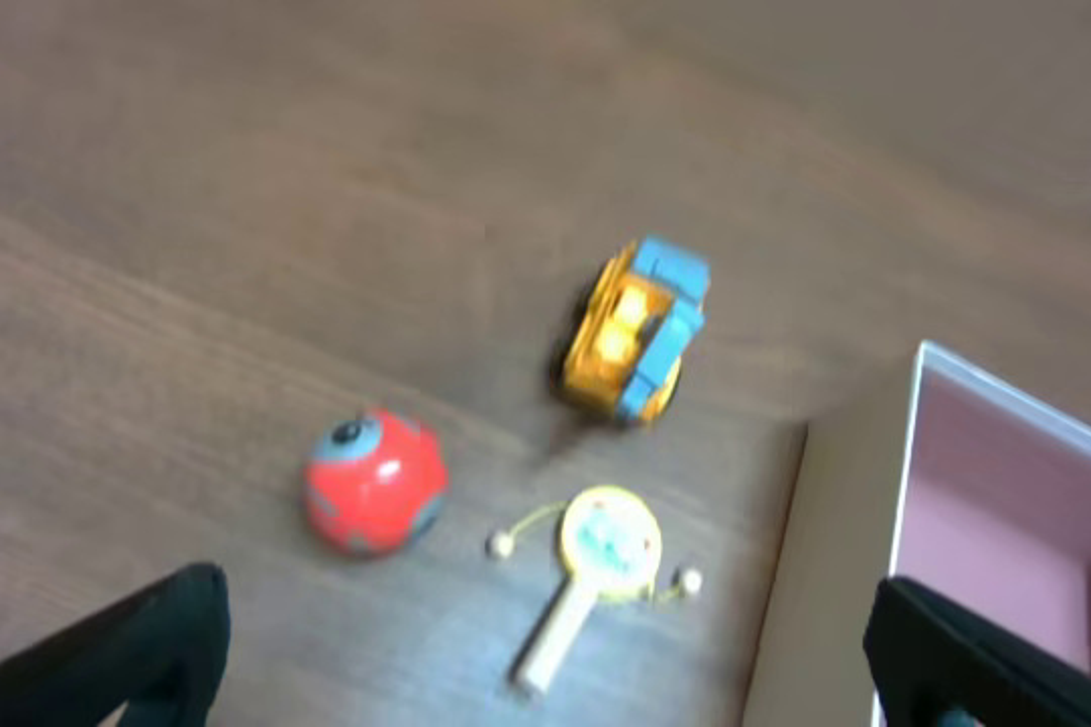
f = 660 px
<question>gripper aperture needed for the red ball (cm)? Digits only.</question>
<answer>5.4</answer>
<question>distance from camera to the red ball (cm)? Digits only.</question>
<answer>25.5</answer>
